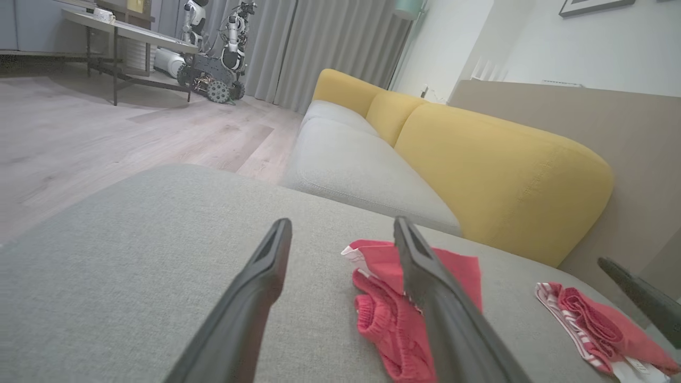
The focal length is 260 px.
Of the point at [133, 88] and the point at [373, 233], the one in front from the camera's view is the point at [373, 233].
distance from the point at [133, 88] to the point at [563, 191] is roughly 2.784 m
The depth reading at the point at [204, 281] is 0.259 m.
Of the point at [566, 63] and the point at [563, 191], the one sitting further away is the point at [566, 63].
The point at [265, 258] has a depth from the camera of 0.084 m.
